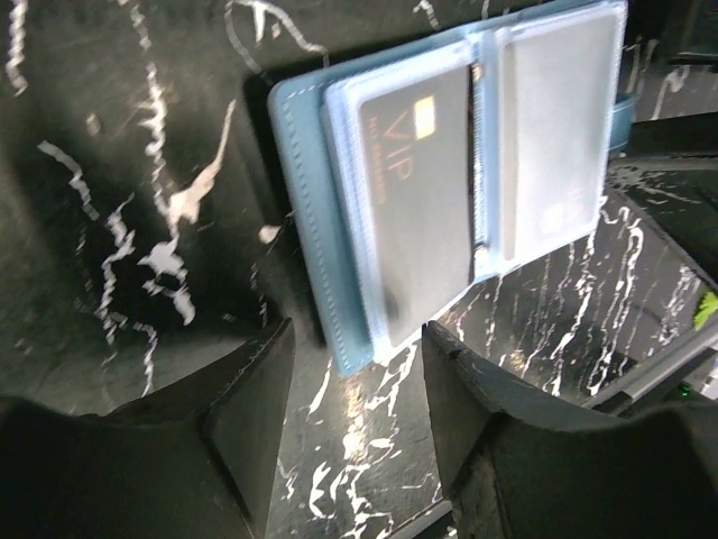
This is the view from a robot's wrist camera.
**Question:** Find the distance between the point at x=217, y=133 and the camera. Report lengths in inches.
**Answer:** That's 4.6 inches.

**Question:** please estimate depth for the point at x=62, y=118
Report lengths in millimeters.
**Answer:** Roughly 96 millimeters.

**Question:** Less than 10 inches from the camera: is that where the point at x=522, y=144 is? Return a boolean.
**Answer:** True

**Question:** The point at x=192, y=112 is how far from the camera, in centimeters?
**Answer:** Maybe 11.0 centimeters.

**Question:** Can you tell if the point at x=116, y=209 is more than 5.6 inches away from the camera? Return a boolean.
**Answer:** False

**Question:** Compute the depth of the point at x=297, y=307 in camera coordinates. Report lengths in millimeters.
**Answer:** Roughly 152 millimeters.

